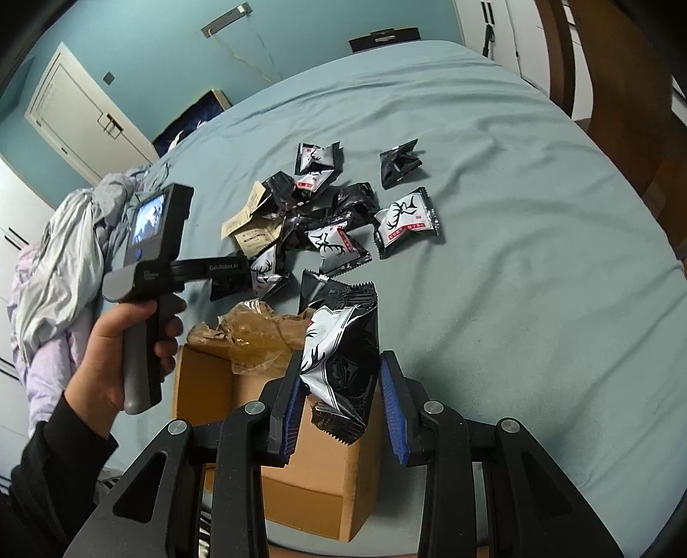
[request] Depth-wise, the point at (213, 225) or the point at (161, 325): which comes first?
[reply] That would be the point at (161, 325).
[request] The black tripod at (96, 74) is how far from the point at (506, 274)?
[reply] This image doesn't seem to have a black tripod in it.
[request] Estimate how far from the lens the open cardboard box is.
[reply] It's roughly 19.7cm from the lens.
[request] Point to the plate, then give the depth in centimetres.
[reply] This image doesn't seem to have a plate in it.
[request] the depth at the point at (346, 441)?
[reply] Looks like 10.3cm.
